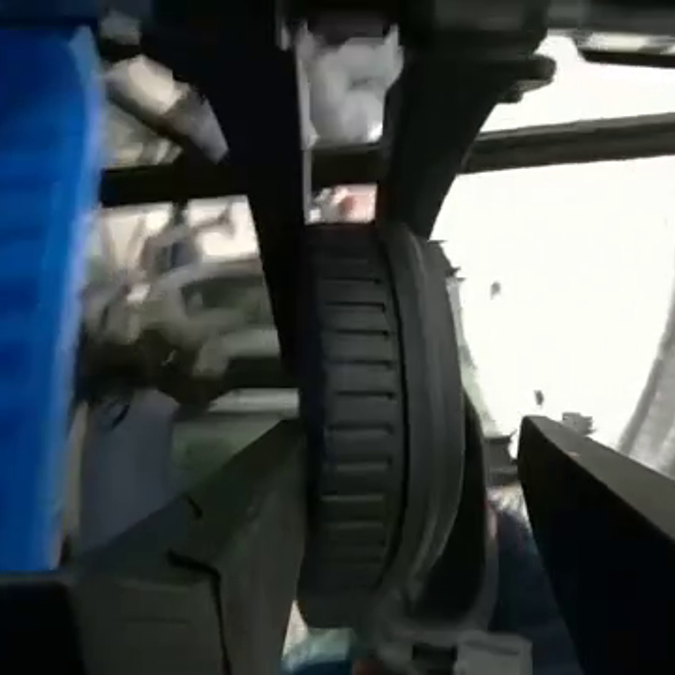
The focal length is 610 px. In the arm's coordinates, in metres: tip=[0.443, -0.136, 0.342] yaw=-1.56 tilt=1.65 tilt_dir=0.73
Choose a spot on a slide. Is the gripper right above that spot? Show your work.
Slide: at (368, 375)
Spot straight below the gripper: (418, 449)
Error right in the image ≈ -0.016 m
Error up in the image ≈ 0.000 m
Image right, in the arm's axes = (cos(yaw), sin(yaw)) = (cos(-1.56), sin(-1.56)) = (0.011, -1.000)
Image up, in the arm's axes = (-sin(yaw), cos(yaw)) = (1.000, 0.011)
Move = error right × image right + error up × image up = -0.016 × (0.011, -1.000) + 0.000 × (1.000, 0.011) = (0.000, 0.016) m
New position = tip + move = (0.443, -0.136) + (0.000, 0.016) = (0.443, -0.120) m
Length of the move = √(0.000² + 0.016²) = 0.016 m
Lined up (within 0.02 m)? 0.016 < 0.02, so yes
